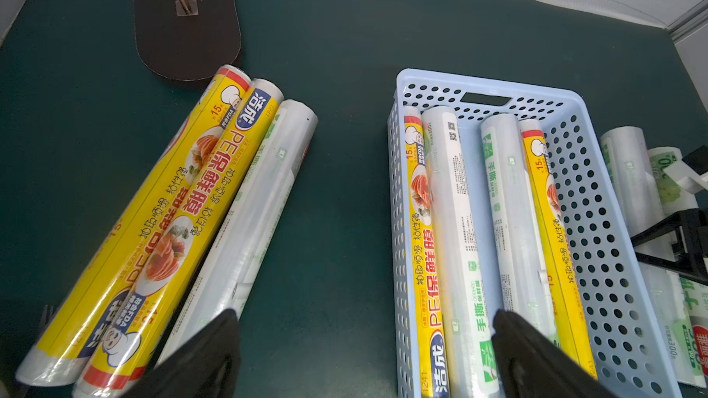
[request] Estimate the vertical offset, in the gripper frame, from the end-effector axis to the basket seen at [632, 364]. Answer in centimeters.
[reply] 19.7 cm down
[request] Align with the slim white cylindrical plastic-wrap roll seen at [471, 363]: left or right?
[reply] right
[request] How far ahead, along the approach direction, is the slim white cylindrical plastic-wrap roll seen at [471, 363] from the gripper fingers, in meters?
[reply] 0.084 m
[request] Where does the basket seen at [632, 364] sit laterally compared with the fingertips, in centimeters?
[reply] 27.3 cm right
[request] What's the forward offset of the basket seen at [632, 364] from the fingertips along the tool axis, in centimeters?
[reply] 9.8 cm
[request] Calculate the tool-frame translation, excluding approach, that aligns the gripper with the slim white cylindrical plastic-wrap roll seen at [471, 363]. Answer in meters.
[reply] 0.096 m right, 0.169 m down
